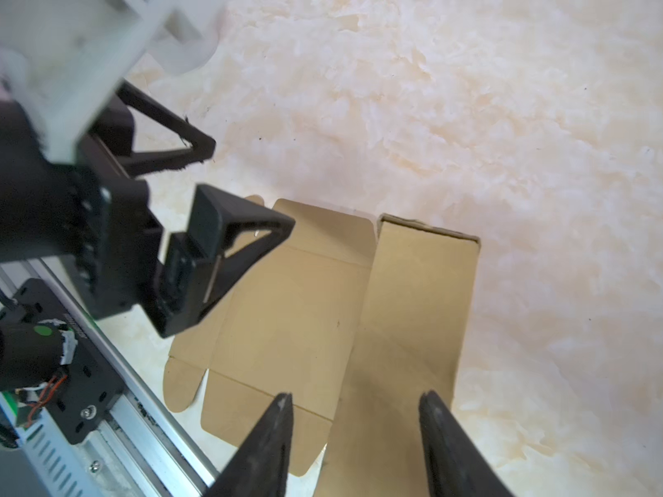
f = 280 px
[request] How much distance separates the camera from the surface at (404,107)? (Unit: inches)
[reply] Its depth is about 13.0 inches.
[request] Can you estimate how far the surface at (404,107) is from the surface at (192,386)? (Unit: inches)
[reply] I'd say 14.9 inches.
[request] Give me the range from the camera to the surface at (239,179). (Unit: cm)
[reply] Approximately 35.9 centimeters.
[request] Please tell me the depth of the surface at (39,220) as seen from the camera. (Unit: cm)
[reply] Looks like 10.8 centimeters.
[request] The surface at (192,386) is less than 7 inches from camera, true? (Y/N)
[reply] N.
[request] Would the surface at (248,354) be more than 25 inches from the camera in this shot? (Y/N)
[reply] N.
